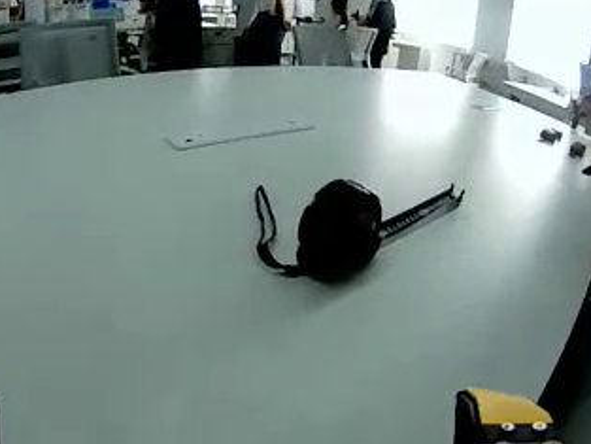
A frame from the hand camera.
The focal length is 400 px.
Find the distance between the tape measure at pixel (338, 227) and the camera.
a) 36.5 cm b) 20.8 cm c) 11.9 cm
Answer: a)
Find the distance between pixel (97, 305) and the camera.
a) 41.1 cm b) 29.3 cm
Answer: b)
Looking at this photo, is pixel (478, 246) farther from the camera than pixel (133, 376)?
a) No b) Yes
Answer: b)
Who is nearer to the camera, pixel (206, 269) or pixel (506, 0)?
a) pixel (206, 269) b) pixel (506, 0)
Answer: a)
